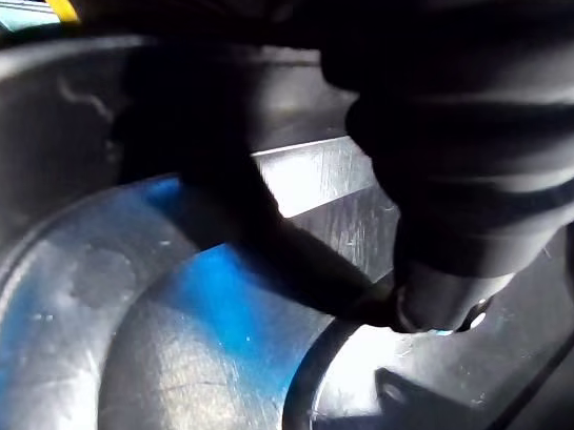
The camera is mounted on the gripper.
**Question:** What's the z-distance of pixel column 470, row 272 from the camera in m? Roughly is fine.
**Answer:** 0.06

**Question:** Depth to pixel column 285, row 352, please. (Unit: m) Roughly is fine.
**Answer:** 0.08

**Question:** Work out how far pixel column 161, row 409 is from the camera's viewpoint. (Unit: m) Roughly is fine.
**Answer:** 0.07

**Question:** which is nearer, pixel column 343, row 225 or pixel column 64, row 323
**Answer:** pixel column 64, row 323

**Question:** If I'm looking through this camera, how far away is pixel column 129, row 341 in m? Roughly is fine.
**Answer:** 0.07

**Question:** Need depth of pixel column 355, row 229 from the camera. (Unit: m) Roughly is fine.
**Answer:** 0.10

